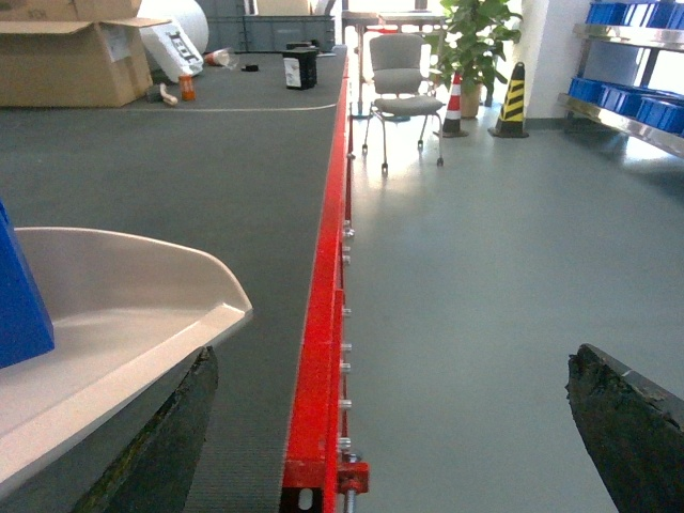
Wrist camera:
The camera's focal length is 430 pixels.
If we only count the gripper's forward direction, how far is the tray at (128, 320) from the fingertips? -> 12.4 cm
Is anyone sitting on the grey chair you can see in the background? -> No, the grey chair is empty.
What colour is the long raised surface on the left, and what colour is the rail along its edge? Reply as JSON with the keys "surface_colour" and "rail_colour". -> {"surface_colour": "dark grey", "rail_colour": "red"}
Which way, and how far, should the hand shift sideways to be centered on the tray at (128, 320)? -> left 14.3 cm
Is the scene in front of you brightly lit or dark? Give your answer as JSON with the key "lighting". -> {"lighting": "brightly lit"}
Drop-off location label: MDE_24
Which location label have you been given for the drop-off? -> The drop-off location label is MDE_24.
